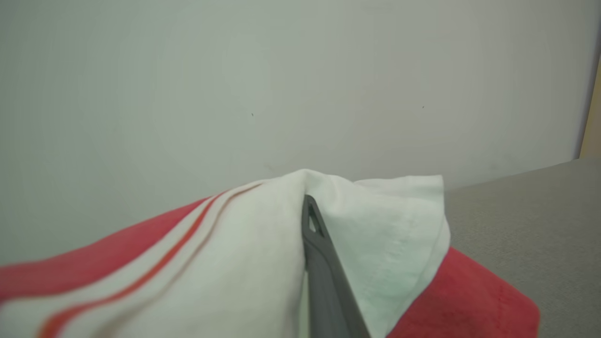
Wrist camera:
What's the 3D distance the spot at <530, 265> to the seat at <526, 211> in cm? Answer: 14.3
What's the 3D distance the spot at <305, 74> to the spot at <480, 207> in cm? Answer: 52.2
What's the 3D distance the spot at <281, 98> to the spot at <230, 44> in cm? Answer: 18.2
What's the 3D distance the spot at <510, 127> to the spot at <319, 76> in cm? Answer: 74.5
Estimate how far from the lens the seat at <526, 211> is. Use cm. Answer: 36.3
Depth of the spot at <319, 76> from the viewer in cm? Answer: 64.4
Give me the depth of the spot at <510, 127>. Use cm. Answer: 81.0
